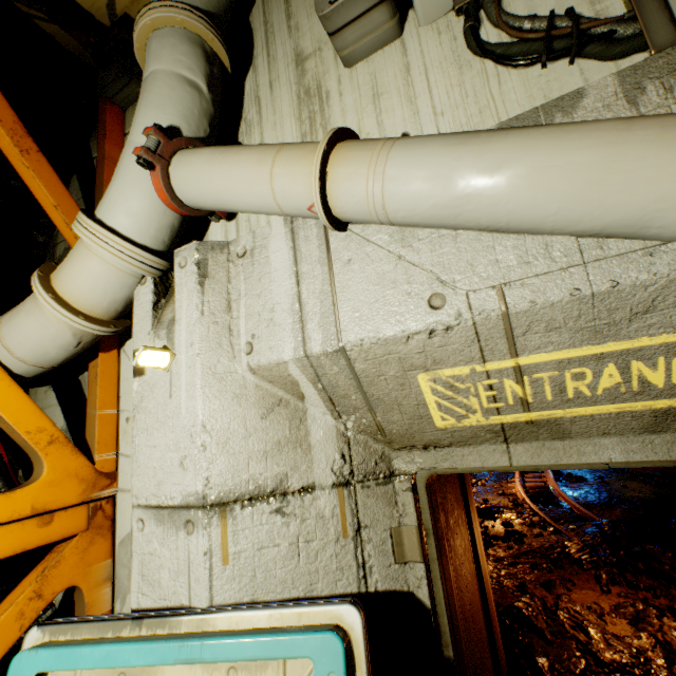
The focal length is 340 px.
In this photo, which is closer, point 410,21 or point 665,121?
point 665,121

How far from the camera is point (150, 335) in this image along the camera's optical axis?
2.23m

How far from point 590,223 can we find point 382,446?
1.51 m

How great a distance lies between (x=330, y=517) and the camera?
1.92 metres

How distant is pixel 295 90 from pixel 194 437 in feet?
8.34

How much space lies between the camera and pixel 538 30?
1.75 meters

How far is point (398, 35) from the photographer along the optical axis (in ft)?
7.06

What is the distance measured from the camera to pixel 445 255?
1.54 meters

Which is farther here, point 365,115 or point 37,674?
point 365,115

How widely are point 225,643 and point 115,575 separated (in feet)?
6.34

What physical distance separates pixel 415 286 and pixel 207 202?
4.57 feet

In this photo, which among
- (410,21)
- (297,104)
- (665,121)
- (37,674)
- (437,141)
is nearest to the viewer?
(665,121)

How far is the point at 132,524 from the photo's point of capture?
205 cm

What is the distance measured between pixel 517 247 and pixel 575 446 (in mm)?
1031

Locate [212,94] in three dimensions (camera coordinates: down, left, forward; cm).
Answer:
(-170, 88, 237)

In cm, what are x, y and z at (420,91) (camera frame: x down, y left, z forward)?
(-149, -50, 204)

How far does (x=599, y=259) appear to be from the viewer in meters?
1.27

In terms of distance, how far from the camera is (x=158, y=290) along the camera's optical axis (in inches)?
92.3

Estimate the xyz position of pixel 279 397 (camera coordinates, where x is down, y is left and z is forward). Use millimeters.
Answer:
(357, 351, 2021)

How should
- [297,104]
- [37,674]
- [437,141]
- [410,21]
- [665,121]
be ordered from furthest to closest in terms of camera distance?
[297,104], [410,21], [37,674], [437,141], [665,121]

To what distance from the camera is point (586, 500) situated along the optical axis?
787cm

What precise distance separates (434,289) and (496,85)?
1.27 meters

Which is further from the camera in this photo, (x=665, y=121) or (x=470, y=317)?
(x=470, y=317)
